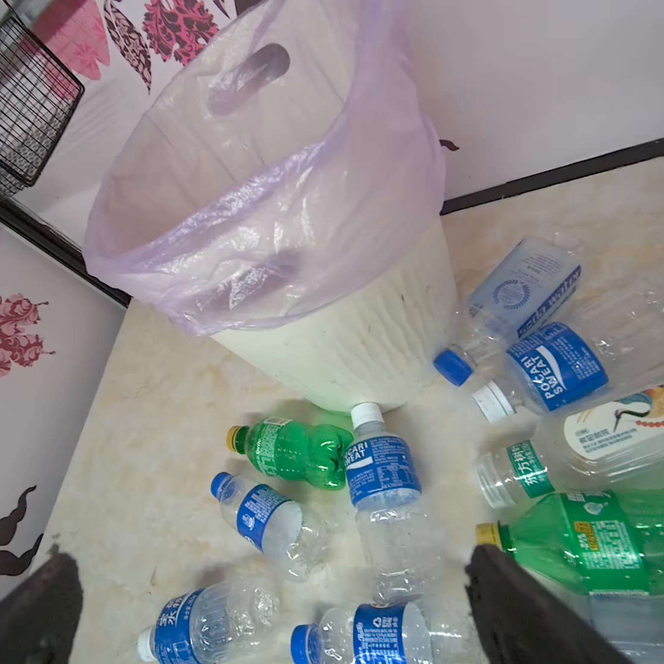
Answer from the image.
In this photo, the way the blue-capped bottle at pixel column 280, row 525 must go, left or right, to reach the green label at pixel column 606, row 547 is right.
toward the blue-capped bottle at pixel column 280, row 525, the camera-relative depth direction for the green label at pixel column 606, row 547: farther
